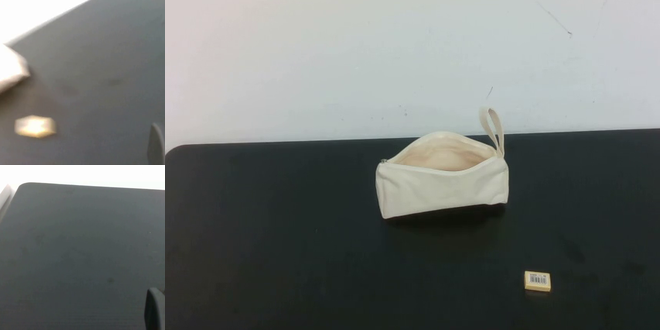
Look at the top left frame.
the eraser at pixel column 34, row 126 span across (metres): 0.04
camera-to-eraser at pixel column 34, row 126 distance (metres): 0.37
